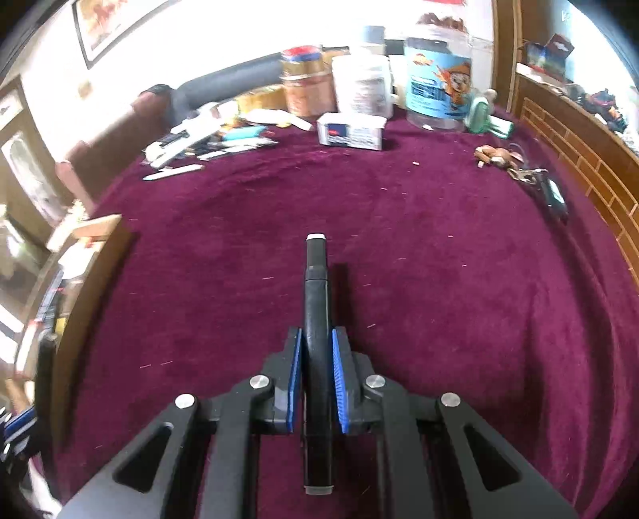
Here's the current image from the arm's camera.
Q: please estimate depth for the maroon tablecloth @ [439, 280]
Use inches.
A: 6.2 in
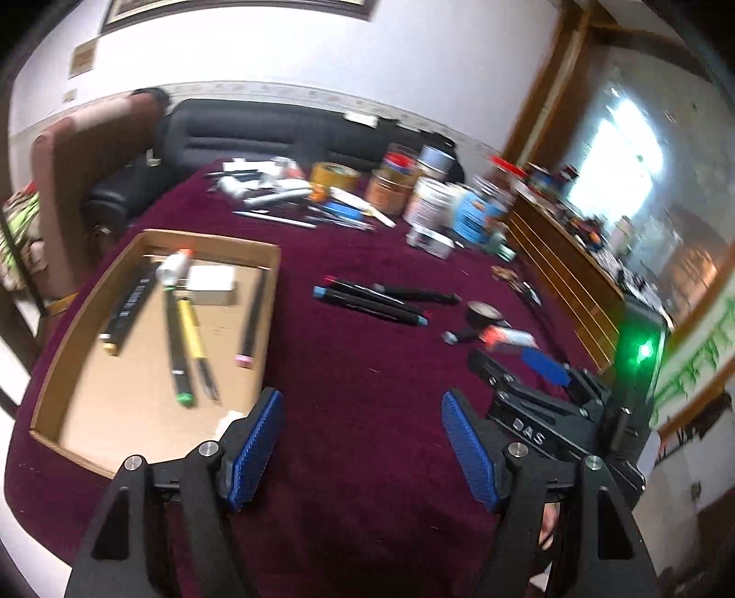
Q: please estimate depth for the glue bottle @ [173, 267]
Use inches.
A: 10.7 in
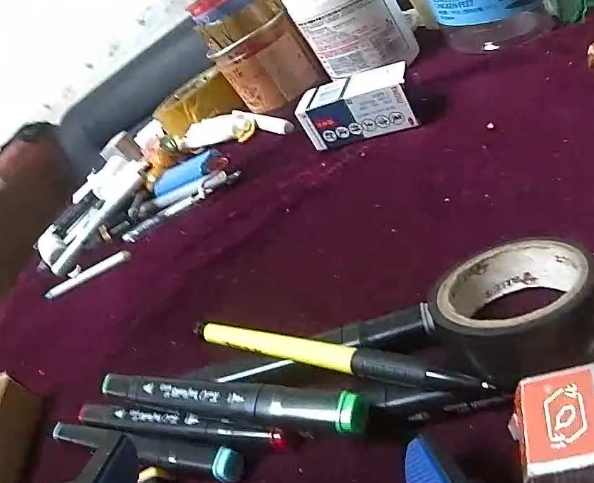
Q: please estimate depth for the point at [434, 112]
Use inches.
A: 10.6 in
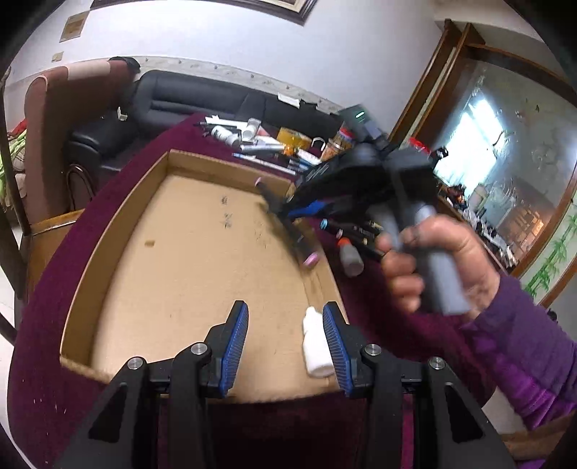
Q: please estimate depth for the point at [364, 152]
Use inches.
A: 6.2 in
